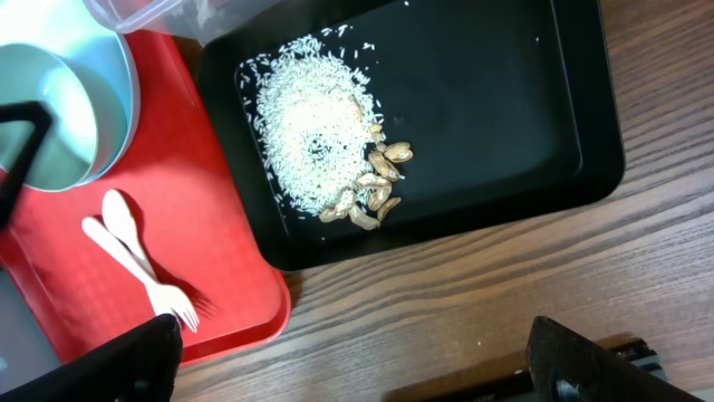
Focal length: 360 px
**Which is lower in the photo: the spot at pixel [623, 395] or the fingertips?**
the spot at pixel [623, 395]

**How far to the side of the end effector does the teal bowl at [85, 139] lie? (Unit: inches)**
left 10.2

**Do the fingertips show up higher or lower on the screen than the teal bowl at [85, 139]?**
lower

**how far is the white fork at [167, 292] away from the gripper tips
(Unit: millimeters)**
326

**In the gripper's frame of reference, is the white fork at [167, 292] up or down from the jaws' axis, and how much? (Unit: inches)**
down 6.3

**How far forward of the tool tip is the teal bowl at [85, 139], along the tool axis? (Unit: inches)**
10.3

